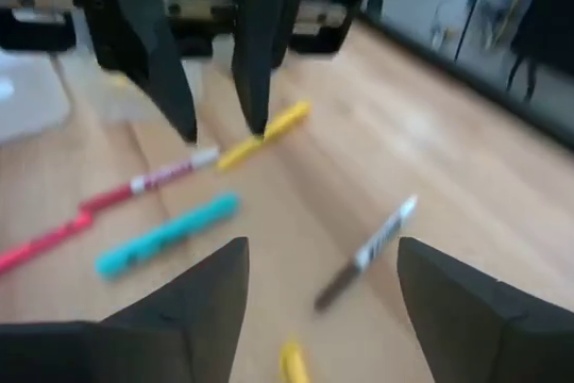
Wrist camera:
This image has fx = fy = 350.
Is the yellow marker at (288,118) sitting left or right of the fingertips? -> Left
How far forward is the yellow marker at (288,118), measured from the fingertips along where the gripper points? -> 0.294 m
